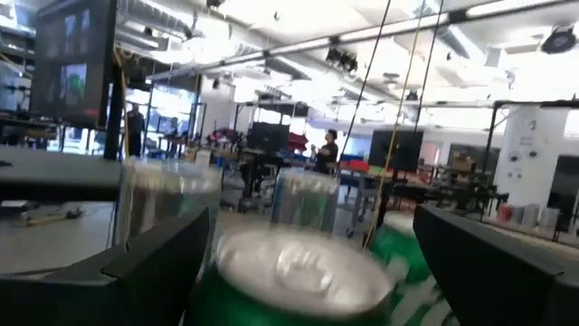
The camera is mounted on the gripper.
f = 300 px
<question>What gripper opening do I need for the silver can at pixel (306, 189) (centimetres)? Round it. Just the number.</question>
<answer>5</answer>
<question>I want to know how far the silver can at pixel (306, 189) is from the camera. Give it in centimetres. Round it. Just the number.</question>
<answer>23</answer>
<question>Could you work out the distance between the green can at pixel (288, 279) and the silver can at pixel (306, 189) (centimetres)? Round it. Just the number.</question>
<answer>15</answer>
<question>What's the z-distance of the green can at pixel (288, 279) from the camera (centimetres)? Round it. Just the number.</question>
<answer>8</answer>
